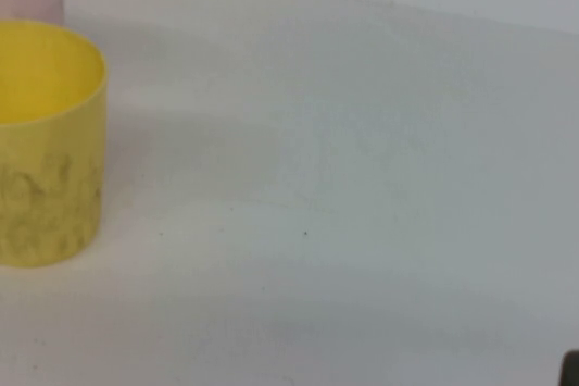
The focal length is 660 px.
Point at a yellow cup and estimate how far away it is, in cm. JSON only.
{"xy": [45, 144], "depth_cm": 24.2}
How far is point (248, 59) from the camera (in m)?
0.459
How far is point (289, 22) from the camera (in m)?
0.508
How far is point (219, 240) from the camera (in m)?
0.326
